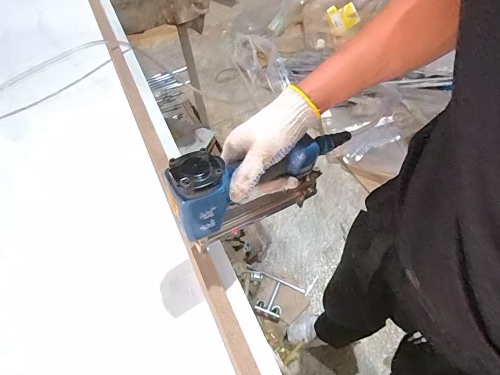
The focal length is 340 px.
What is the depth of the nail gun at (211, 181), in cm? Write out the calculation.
Edge pixels: (173, 198), (351, 138)
Real size ≈ 24.8 cm
Size in pixels = √((351 - 173)² + (198 - 138)²) = 188 px
Depth = focal length × real size / size in pixels = 340 × 24.8 / 188 = 44.9 cm
